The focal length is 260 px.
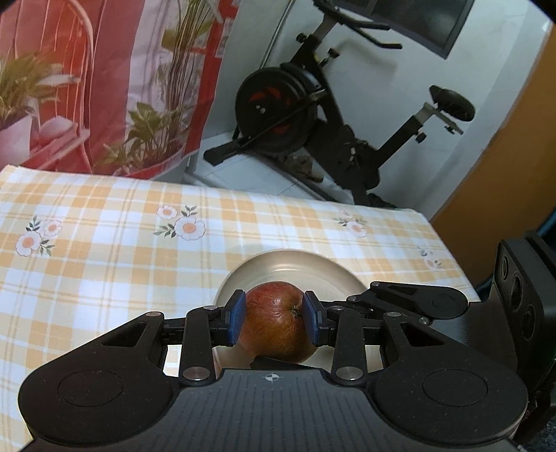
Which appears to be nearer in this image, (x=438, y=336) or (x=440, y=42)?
(x=438, y=336)

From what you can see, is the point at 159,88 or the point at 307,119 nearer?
the point at 159,88

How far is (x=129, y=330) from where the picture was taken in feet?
0.266

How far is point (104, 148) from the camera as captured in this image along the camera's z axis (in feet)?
1.704

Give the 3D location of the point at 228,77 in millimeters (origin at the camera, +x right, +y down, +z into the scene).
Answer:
(-234, -855, 1203)

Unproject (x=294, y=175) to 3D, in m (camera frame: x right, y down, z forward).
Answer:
(0.122, -0.323, 1.378)

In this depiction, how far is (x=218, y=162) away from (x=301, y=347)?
1.257 meters

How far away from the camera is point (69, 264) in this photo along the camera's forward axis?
0.215 m

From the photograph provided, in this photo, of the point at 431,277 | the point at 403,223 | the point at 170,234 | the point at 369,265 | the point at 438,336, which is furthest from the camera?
the point at 403,223

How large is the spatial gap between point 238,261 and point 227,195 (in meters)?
0.123

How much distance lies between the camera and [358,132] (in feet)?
4.189

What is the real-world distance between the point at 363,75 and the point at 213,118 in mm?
858

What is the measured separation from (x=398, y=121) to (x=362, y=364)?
4.537 ft

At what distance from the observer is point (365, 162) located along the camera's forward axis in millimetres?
1078

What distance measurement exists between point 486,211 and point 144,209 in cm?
89.9

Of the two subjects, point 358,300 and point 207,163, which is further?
point 207,163

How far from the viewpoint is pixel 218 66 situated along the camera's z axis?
72.5cm

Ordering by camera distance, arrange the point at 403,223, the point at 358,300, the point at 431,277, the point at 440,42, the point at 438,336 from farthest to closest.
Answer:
the point at 440,42 → the point at 403,223 → the point at 431,277 → the point at 358,300 → the point at 438,336

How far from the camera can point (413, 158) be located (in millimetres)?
1185

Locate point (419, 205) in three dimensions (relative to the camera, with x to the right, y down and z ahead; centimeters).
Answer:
(82.3, -16.9, 127.9)

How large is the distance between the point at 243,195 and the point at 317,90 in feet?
2.934

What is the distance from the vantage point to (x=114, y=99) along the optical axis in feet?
1.497

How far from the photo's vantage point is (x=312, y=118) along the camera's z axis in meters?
1.114
